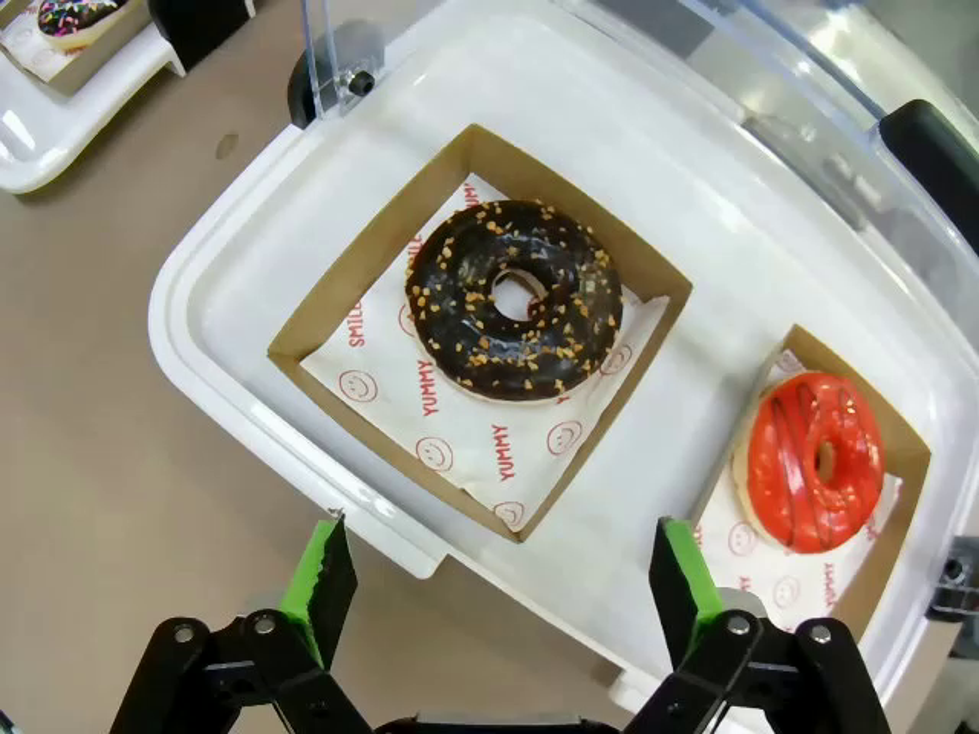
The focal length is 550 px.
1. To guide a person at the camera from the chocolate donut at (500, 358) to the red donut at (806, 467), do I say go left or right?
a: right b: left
a
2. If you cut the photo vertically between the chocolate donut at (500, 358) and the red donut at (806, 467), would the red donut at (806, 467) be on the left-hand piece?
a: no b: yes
a
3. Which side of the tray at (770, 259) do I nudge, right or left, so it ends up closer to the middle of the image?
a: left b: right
b
